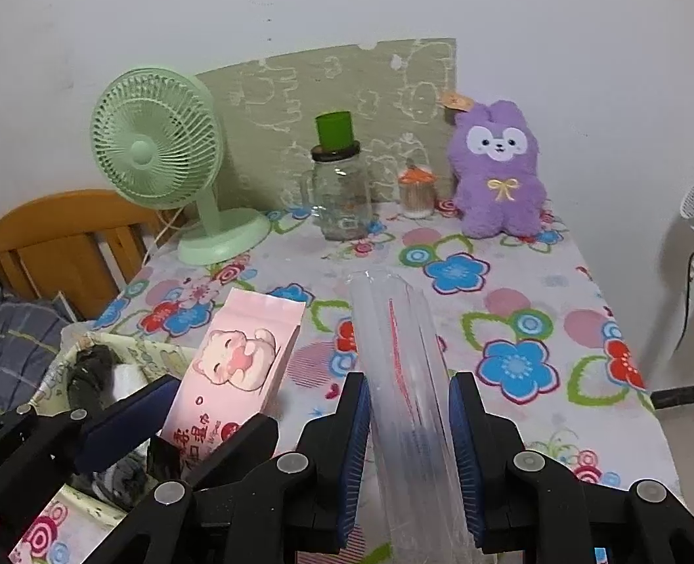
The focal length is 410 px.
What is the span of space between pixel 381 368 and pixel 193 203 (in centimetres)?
76.9

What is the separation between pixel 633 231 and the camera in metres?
0.65

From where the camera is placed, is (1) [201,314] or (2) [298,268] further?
(2) [298,268]

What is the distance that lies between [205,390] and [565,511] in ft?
0.43

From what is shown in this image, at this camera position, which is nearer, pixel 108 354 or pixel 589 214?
pixel 108 354

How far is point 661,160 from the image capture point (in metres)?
0.56

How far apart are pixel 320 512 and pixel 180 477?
0.09 m

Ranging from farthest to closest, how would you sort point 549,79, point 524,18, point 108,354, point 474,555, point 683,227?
point 683,227
point 549,79
point 524,18
point 108,354
point 474,555

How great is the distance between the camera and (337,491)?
0.245 feet

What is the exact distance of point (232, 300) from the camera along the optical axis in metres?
0.17

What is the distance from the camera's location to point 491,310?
1.422 ft

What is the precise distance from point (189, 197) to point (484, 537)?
593mm

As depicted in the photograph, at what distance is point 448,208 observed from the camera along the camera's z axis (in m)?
0.66

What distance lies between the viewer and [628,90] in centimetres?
51.2

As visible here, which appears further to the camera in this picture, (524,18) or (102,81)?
(102,81)

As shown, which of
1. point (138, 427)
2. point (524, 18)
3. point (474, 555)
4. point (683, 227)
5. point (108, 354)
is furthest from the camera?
point (683, 227)

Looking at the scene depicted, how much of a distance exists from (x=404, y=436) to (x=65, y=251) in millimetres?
1104

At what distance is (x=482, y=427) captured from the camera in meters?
0.09

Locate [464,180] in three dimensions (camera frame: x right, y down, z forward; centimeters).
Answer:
(17.1, -15.1, 56.8)

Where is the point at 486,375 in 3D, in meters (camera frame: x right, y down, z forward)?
(0.129, 0.089, 0.358)

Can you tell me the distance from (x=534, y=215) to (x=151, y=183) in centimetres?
55.3

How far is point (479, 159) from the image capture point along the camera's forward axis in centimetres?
54.5

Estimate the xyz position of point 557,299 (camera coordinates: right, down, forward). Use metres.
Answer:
(0.244, 0.020, 0.428)
